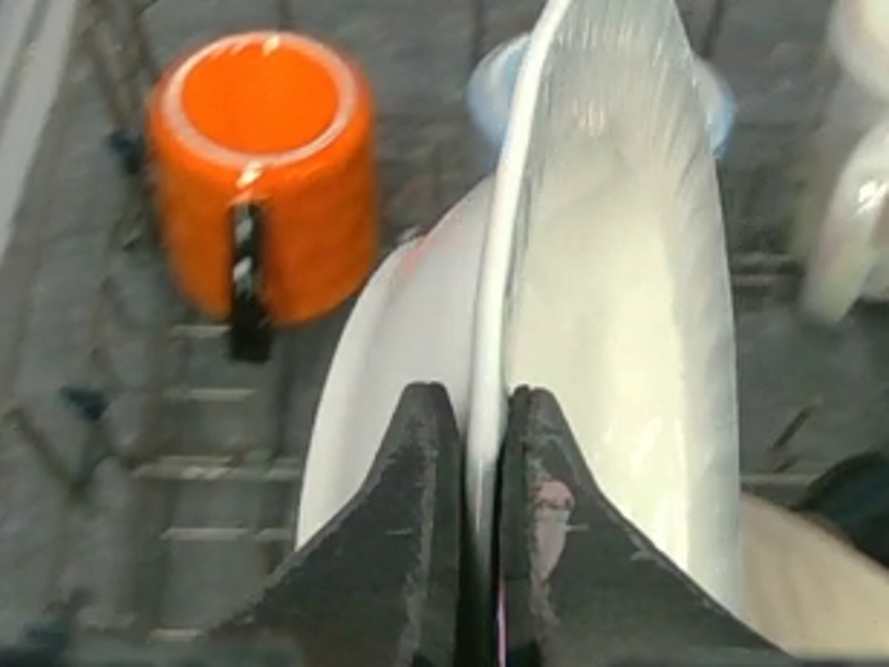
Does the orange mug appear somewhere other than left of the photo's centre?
no
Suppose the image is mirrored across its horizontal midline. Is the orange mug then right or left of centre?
left
